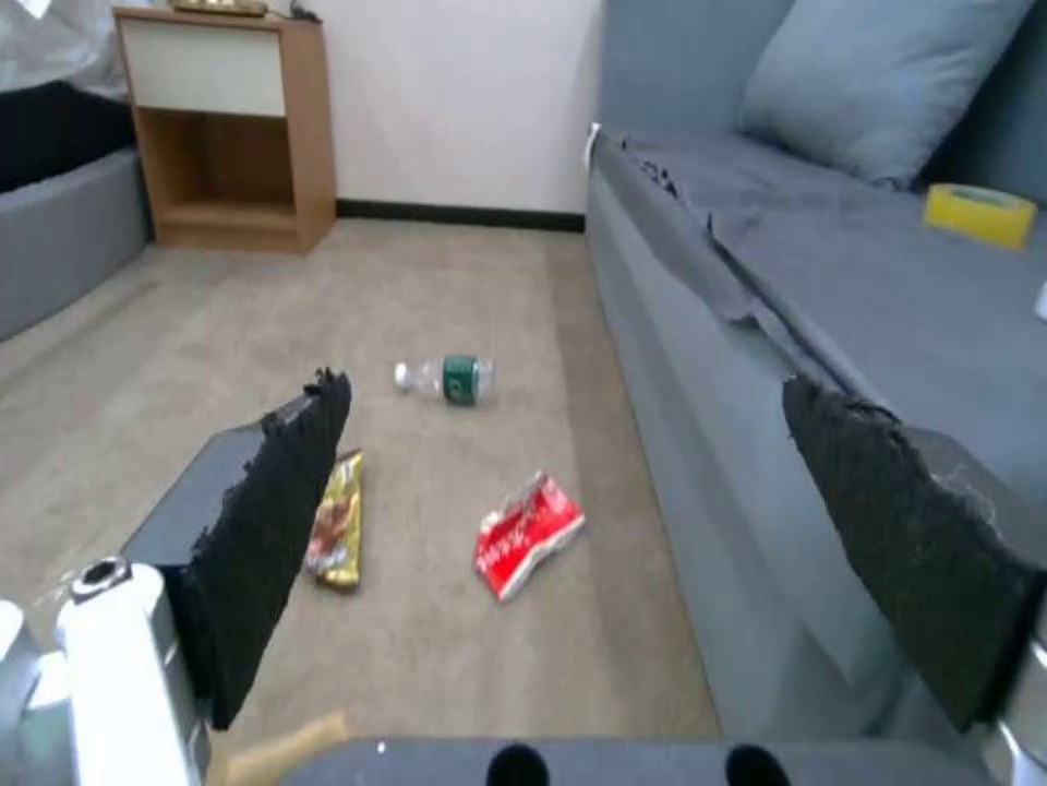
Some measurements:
[INFO] real length of the red-and-white packet (cm): 16
[INFO] the red-and-white packet @ <540, 520> ↔ the snack wrapper @ <333, 555> distance (cm): 27
[INFO] sensor-to-red-and-white packet distance (cm): 72
